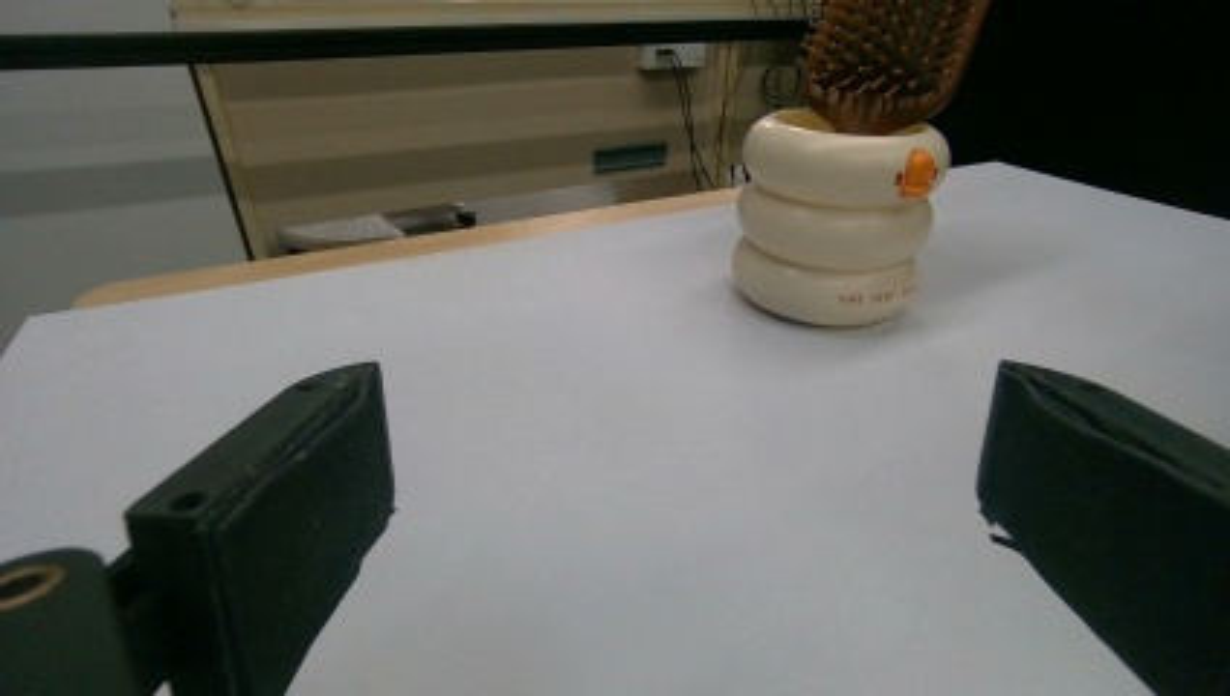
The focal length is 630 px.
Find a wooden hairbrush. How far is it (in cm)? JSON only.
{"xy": [889, 47], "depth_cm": 31.6}
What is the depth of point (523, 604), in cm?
18.7
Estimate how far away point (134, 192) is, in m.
1.146
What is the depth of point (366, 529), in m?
0.080
